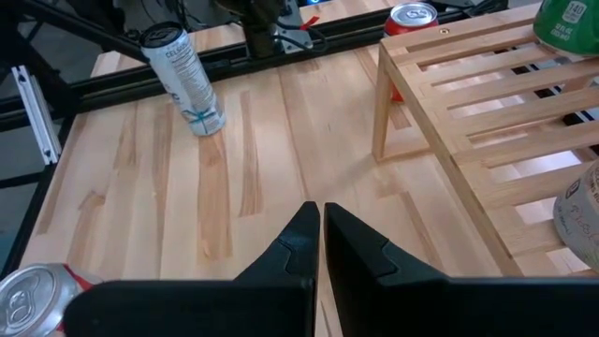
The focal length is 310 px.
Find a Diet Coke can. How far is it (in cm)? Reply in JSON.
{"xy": [40, 288], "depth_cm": 22.9}
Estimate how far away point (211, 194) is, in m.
0.404
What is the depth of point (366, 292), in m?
0.062
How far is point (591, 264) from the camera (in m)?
0.139
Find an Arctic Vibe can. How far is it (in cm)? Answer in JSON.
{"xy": [167, 48], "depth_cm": 34.5}
